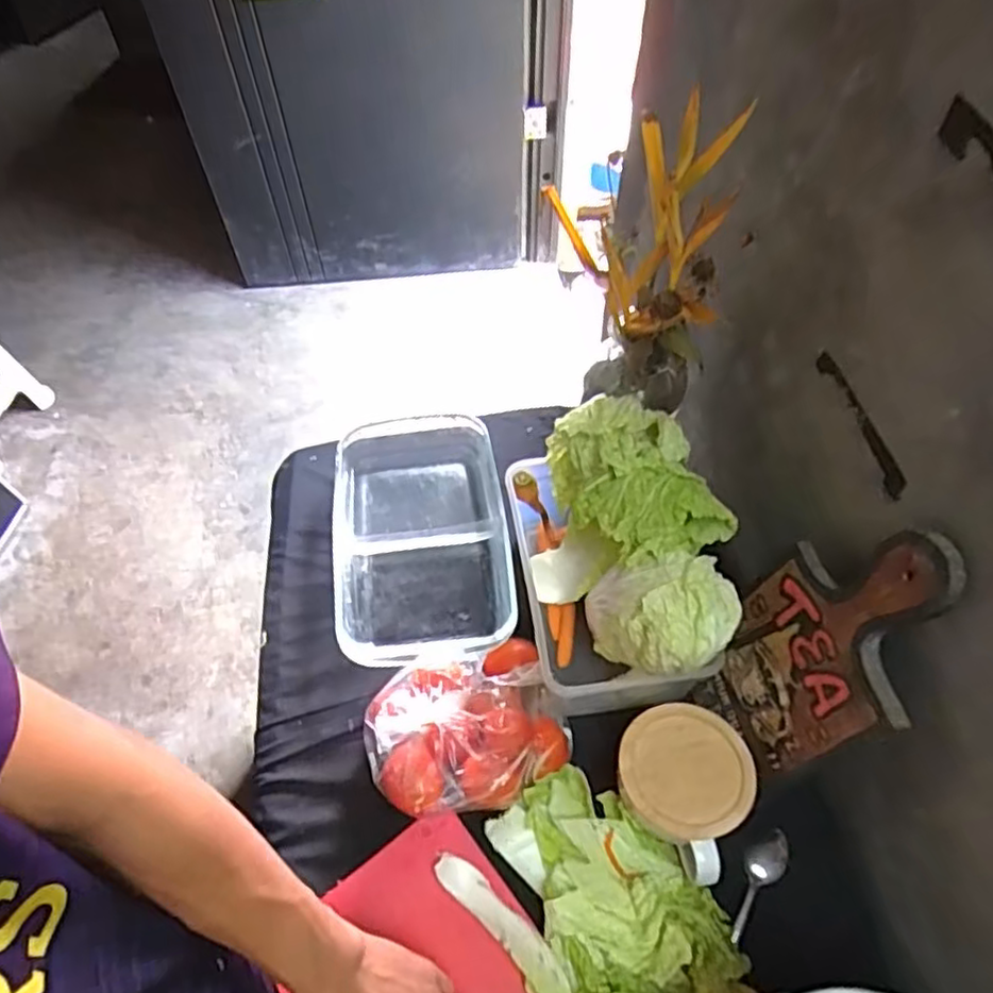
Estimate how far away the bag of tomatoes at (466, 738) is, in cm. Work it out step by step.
Edge pixels: (372, 778), (563, 726)
True size ~ 17.1 cm
Size in the image = sqrt((563 - 372)**2 + (778 - 726)**2) = 198 px
Focal length ~ 710 px
Distance = focal length * true size / size in the image = 710 * 17.1 / 198 = 61.3 cm
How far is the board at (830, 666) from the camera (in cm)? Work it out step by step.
Edge pixels: (693, 700), (957, 548)
True size ~ 22.0 cm
Size in the image = sqrt((957 - 693)**2 + (700 - 548)**2) = 305 px
Distance = focal length * true size / size in the image = 710 * 22.0 / 305 = 51.2 cm
